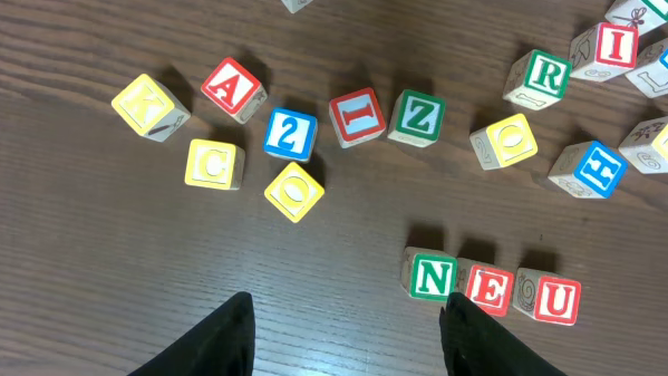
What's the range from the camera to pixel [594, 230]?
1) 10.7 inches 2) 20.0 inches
1)

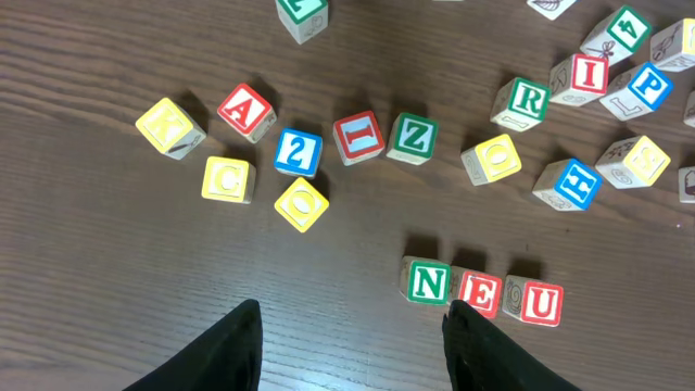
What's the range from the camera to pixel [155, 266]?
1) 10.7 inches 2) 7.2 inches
1)

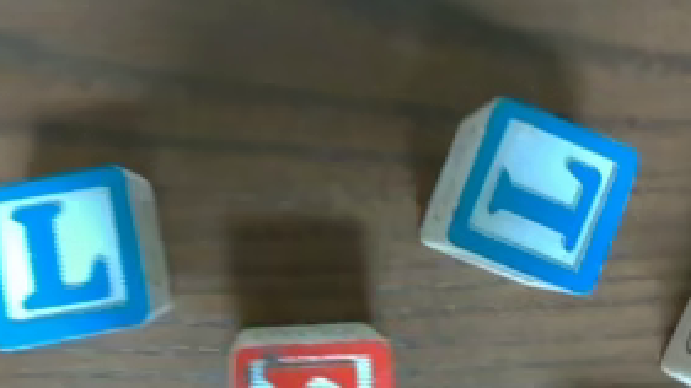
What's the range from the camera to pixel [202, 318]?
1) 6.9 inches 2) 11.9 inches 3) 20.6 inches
1)

